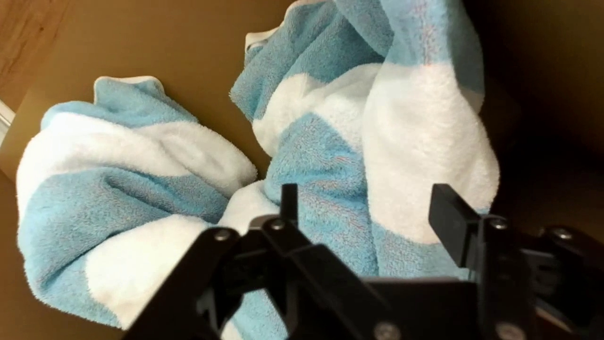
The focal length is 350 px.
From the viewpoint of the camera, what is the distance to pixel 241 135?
1.275 feet

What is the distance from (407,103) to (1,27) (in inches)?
48.90

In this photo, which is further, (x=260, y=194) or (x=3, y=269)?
(x=3, y=269)

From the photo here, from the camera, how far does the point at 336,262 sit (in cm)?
9.5

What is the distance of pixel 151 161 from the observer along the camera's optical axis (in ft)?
1.044

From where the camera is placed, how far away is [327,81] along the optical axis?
322 millimetres

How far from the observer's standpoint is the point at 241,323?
0.905 feet

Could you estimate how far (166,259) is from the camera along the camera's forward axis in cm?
27.0

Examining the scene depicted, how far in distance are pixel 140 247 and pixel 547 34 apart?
0.309 m

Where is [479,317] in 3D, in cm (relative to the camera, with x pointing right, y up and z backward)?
(3.8, -3.2, -7.5)

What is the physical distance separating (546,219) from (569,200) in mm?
23

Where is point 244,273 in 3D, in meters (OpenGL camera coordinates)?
(-0.020, -0.034, -0.115)

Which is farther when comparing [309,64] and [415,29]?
[309,64]

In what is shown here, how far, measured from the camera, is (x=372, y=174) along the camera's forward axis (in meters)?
0.224

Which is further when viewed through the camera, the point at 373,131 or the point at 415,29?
the point at 373,131

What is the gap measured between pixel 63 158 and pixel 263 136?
6.84 inches

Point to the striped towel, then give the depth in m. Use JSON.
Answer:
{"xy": [326, 217], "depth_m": 0.243}

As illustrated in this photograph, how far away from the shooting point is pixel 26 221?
0.928 feet
